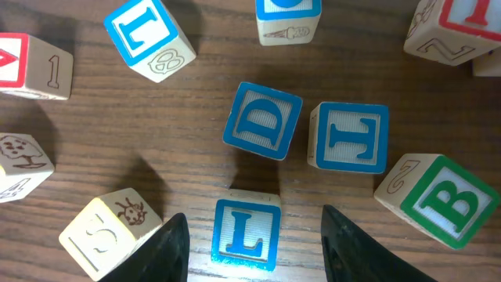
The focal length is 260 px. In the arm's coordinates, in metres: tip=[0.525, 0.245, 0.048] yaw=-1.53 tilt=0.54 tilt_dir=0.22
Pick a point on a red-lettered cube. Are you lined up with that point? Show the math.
Red-lettered cube: pixel (35, 63)
Where the gripper would land: (252, 221)
Offset right in the picture ≈ -0.118 m
Offset up in the picture ≈ 0.079 m
Picture right, in the arm's axes = (cos(yaw), sin(yaw)) = (cos(-1.53), sin(-1.53)) = (0.041, -0.999)
Picture up, in the arm's axes = (-sin(yaw), cos(yaw)) = (0.999, 0.041)
Move = offset right × picture right + offset up × picture up = -0.118 × (0.041, -0.999) + 0.079 × (0.999, 0.041) = (0.074, 0.121) m
New position = tip + move = (0.525, 0.245) + (0.074, 0.121) = (0.599, 0.366) m
Distance to move = √(0.074² + 0.121²) = 0.142 m
Lined up (within 0.02 m)? 0.142 ≥ 0.02, so no
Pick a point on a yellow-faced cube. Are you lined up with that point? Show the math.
Yellow-faced cube: pixel (115, 223)
Where the gripper would land: (252, 221)
Offset right in the picture ≈ -0.066 m
Offset up in the picture ≈ -0.003 m
Picture right, in the arm's axes = (cos(yaw), sin(yaw)) = (cos(-1.53), sin(-1.53)) = (0.041, -0.999)
Picture up, in the arm's axes = (-sin(yaw), cos(yaw)) = (0.999, 0.041)
Move = offset right × picture right + offset up × picture up = -0.066 × (0.041, -0.999) + (-0.003) × (0.999, 0.041) = (-0.006, 0.066) m
New position = tip + move = (0.525, 0.245) + (-0.006, 0.066) = (0.519, 0.311) m
Distance to move = √((-0.006)² + 0.066²) = 0.066 m
Lined up (within 0.02 m)? 0.066 ≥ 0.02, so no
